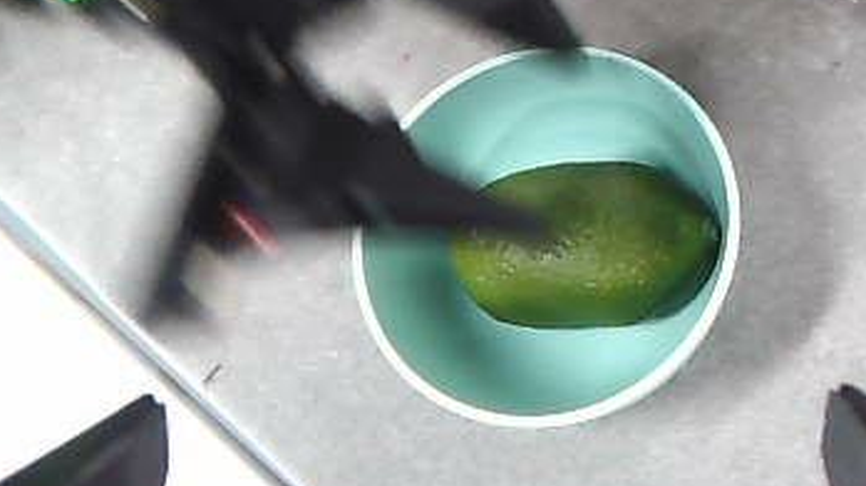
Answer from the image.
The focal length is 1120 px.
- The gripper tips — how far from the avocado?
[1] 91.7 centimeters
[2] 21.1 centimeters
[3] 43.9 centimeters
[4] 10.1 centimeters
- 2
- What lateral offset do the fingertips have to make up to be aligned with the teal bowl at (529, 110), in centimeters?
- 1.1 centimeters right.
- Distance from the jaw tips to the teal bowl along the approach axis?
[1] 39.6 centimeters
[2] 25.3 centimeters
- 2
